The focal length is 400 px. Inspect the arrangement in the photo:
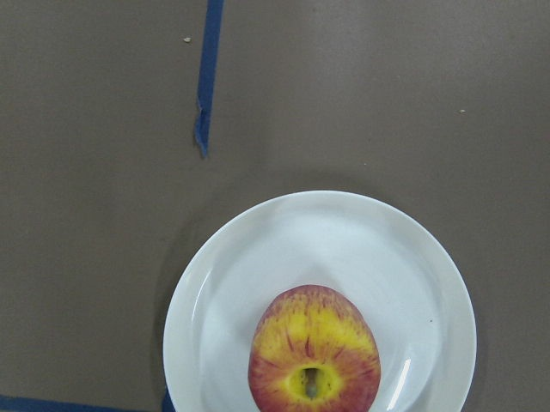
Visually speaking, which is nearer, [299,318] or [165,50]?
[299,318]

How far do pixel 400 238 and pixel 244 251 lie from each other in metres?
0.092

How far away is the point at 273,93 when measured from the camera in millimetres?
242

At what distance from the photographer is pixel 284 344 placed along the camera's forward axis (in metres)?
0.185

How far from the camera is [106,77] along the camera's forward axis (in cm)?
24.1

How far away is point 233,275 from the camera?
23.8cm

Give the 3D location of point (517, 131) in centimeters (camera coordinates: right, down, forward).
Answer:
(14.8, -4.6, 24.3)

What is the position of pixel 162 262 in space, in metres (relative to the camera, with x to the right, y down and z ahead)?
(-0.069, 0.034, 0.247)

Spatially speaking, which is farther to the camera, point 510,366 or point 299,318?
point 510,366

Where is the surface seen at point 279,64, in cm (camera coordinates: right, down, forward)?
(0.3, -8.7, 24.1)

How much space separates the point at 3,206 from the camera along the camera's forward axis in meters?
0.245

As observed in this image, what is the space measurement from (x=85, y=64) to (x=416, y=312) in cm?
24.8

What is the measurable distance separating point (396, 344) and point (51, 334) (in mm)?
213

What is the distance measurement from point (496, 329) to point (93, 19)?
1.020 feet

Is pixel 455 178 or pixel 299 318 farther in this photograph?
pixel 455 178

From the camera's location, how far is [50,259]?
247 mm

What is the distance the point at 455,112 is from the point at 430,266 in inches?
3.73

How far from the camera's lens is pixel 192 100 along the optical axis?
0.242 metres

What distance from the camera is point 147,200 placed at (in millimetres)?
245

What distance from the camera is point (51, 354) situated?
25.0 centimetres
